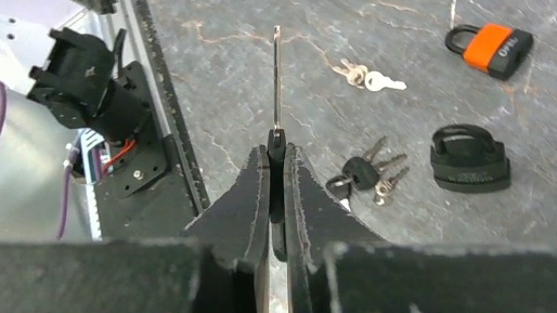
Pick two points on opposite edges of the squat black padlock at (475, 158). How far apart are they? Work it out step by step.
Real span ≈ 5.4 cm
Endpoints: (430, 158), (508, 158)
Apparent span = 508 − 430 = 78 px
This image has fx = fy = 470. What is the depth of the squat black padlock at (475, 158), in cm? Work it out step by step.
Distance from the camera = focal length × real span ÷ apparent span = 470 × 5.4 ÷ 78 = 32.5 cm
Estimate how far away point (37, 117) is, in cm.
69.3
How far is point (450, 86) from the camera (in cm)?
43.2
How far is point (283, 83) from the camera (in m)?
0.521
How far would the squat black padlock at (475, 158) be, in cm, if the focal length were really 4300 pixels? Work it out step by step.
Distance from the camera = focal length × real span ÷ apparent span = 4300 × 5.4 ÷ 78 = 297.7 cm
